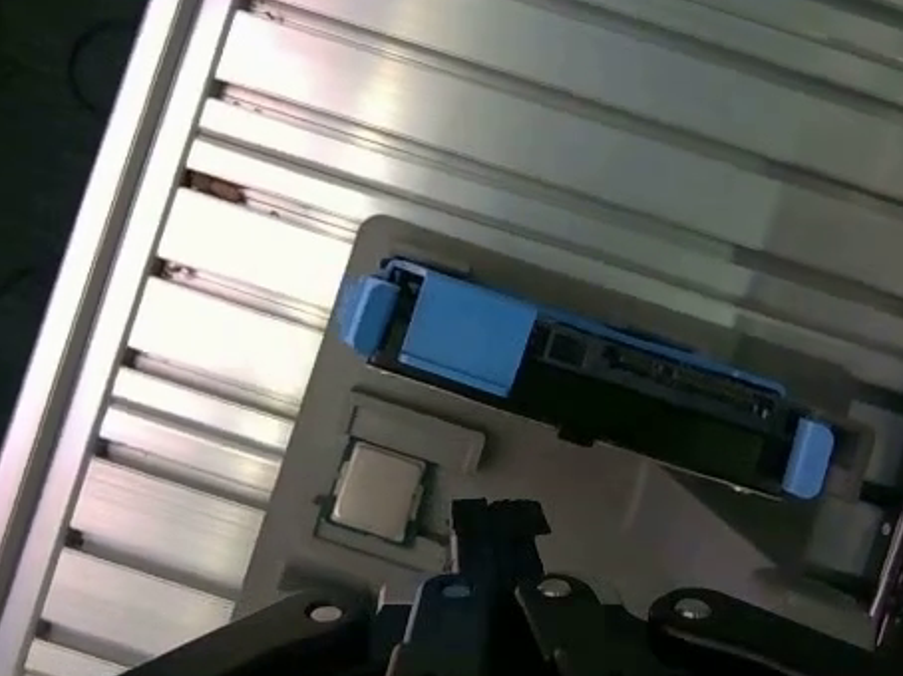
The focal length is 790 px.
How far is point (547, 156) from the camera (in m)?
0.339
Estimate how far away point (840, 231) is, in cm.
33.9
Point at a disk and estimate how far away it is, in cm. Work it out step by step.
Pixel: (603, 364)
Edge pixels: (341, 300), (833, 460)
Span in pixels = √((833 − 341)² + (460 − 300)²) = 517 px
Physical span ≈ 11.4 cm
Distance = focal length × physical span ÷ span in pixels = 790 × 11.4 ÷ 517 = 17.4 cm
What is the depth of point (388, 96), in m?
0.340
